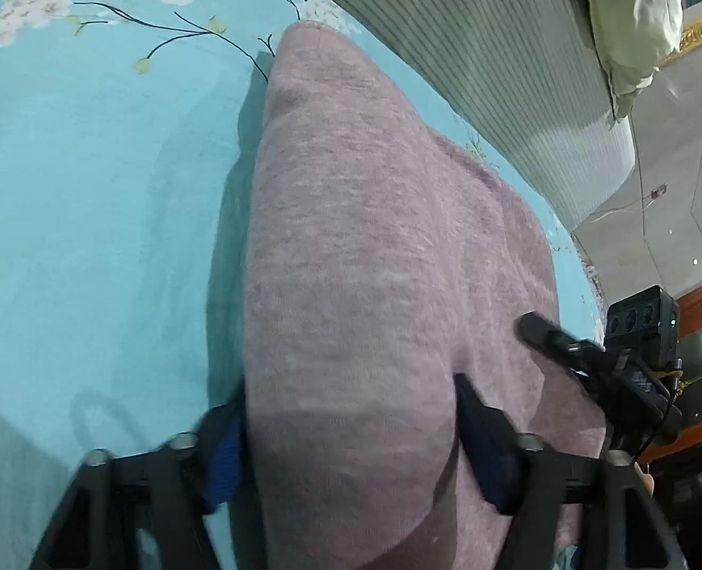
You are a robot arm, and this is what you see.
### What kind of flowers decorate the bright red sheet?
The sheet is light blue, not red.

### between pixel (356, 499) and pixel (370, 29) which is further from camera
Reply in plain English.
Measured from the camera, the farther of pixel (356, 499) and pixel (370, 29) is pixel (370, 29).

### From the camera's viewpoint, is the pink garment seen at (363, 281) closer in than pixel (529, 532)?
no

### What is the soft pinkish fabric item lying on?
It is lying on a light blue sheet with a floral print.

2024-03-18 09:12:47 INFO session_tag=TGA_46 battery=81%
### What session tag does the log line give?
TGA_46

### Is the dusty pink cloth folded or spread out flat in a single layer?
Folded

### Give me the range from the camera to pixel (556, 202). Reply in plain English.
The depth of pixel (556, 202) is 594 millimetres.

